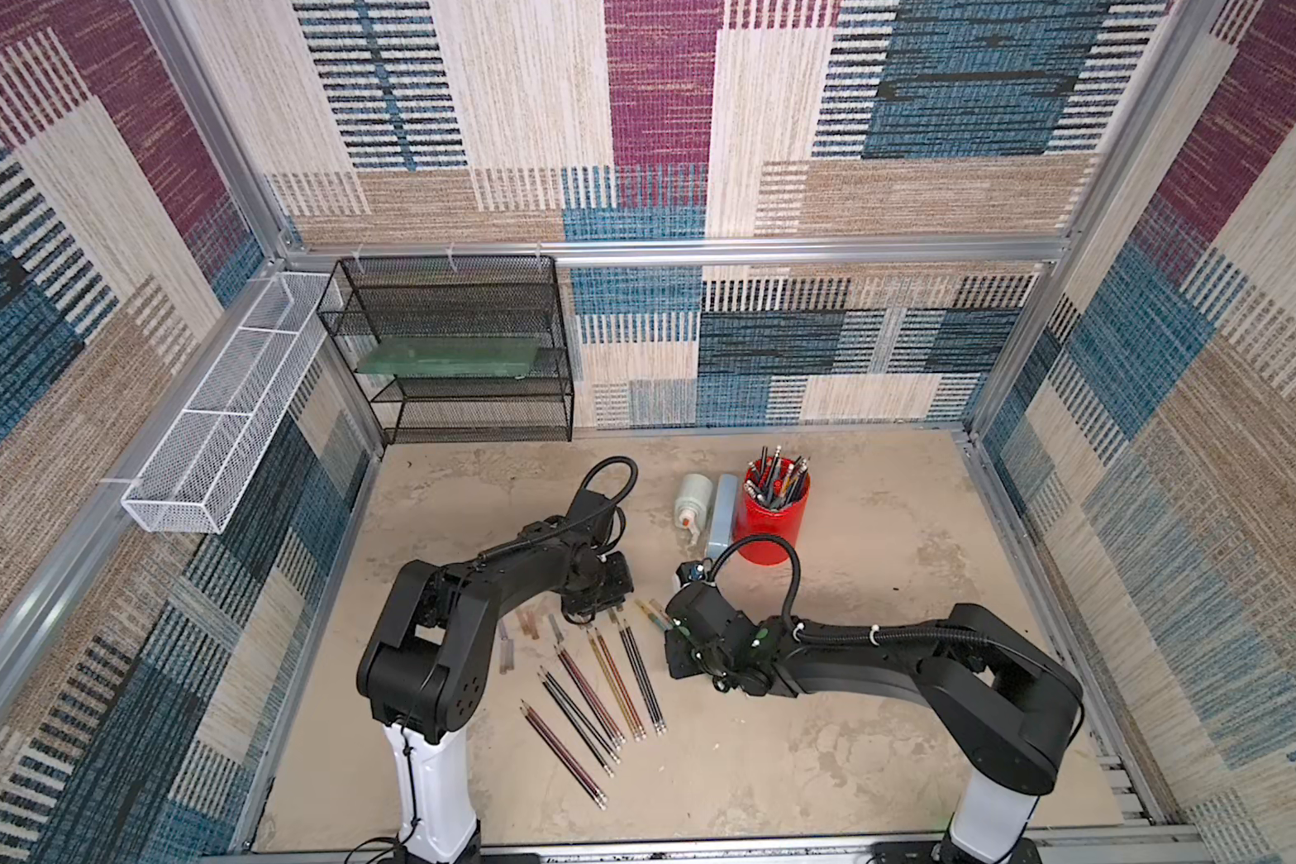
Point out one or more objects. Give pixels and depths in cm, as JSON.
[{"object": "yellow striped pencil", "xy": [593, 640], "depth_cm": 95.6}, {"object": "red striped pencil", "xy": [542, 723], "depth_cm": 87.2}, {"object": "black white striped pencil", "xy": [551, 692], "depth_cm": 90.1}, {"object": "white wire mesh basket", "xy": [197, 481], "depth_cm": 71.3}]
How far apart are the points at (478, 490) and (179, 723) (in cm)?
55.1
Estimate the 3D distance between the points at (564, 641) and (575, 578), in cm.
24.8
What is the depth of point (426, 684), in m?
0.485
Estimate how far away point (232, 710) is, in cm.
83.6
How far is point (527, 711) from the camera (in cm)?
88.5
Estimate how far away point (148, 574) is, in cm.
70.8
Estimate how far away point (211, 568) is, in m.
0.808
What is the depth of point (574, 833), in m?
0.792
